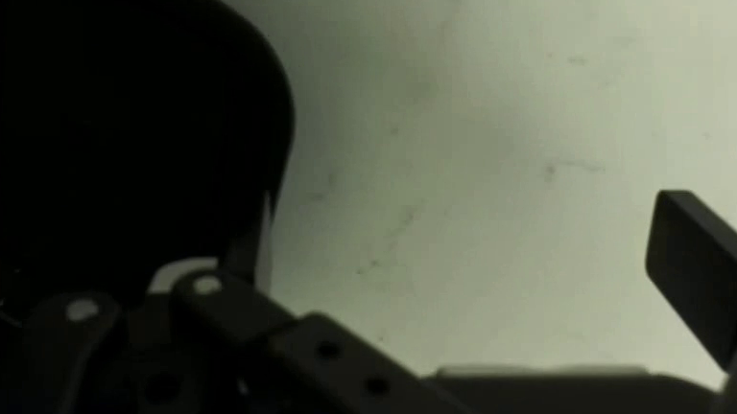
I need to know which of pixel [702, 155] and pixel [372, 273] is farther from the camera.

pixel [372, 273]

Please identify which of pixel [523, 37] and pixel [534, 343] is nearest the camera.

pixel [523, 37]

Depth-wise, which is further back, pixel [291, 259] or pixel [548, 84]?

pixel [291, 259]

